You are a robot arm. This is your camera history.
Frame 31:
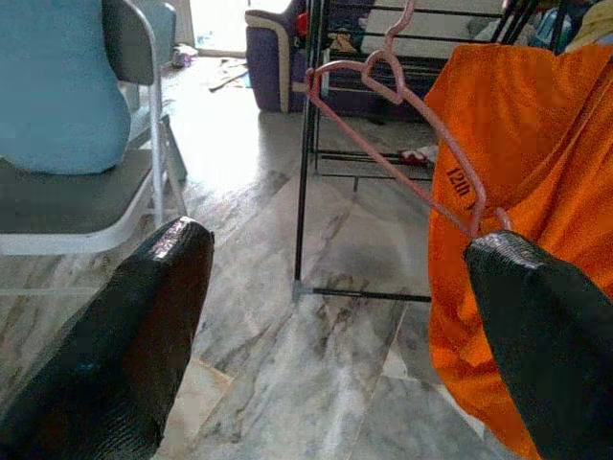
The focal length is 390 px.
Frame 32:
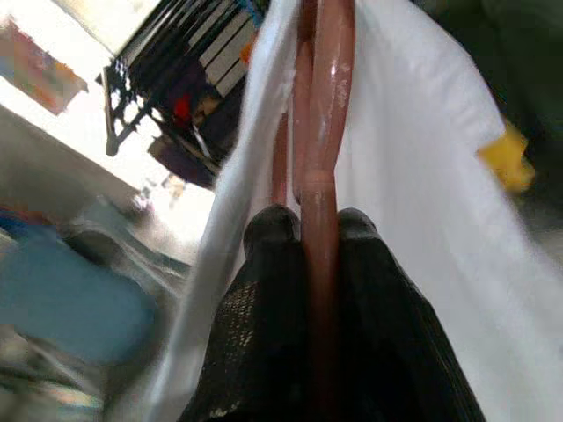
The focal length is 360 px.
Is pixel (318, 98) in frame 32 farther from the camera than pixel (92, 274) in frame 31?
Nope
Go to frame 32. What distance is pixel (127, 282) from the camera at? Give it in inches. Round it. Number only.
39
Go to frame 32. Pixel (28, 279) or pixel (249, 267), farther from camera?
pixel (28, 279)
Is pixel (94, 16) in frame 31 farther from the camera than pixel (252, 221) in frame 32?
Yep
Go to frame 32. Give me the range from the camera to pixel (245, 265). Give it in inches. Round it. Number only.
3
